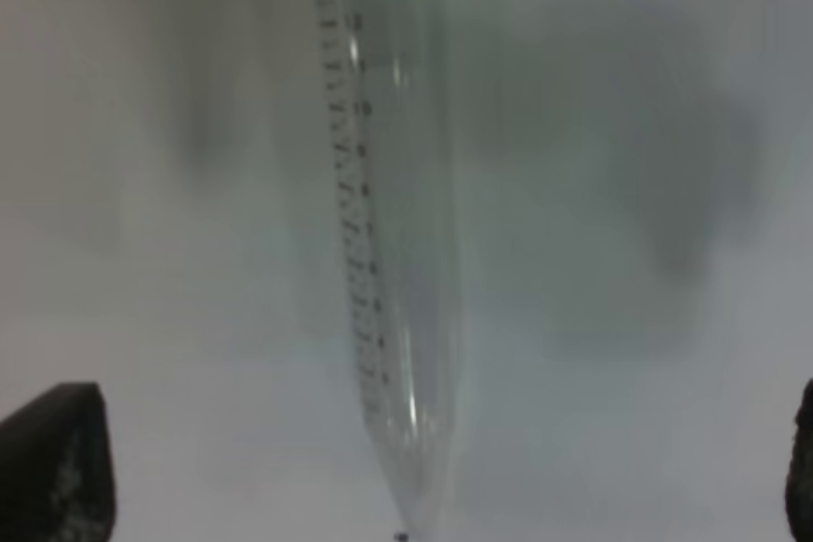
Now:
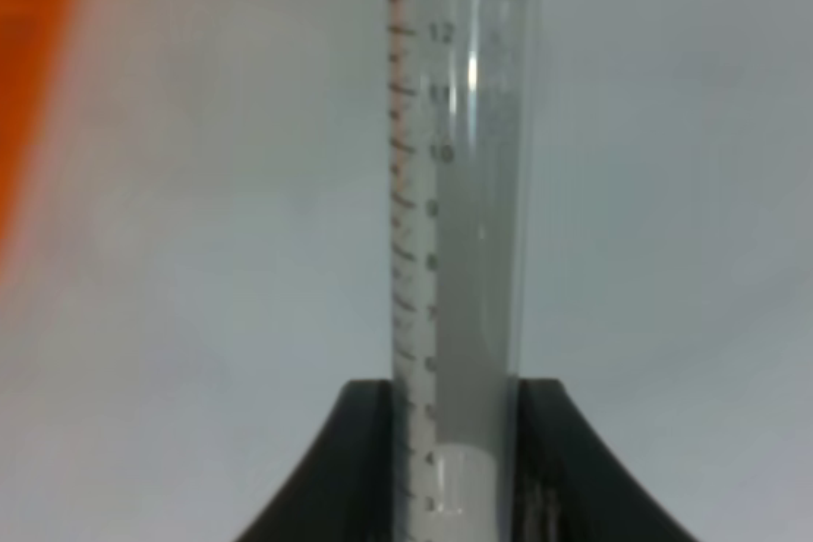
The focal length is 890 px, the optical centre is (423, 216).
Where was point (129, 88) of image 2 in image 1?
out of view
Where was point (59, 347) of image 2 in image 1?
out of view
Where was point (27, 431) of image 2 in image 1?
out of view
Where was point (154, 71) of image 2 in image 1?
out of view
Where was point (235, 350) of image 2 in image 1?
out of view
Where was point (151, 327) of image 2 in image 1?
out of view
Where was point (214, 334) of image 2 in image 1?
out of view
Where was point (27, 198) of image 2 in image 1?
out of view
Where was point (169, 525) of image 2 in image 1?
out of view
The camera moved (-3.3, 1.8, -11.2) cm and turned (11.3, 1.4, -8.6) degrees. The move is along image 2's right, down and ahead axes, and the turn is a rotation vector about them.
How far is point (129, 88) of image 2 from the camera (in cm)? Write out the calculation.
Match in image 1: out of view, so can't triangulate
Estimated depth: about 20.4 cm
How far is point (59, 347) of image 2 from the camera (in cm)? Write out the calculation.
Match in image 1: out of view, so can't triangulate
Estimated depth: about 21.0 cm
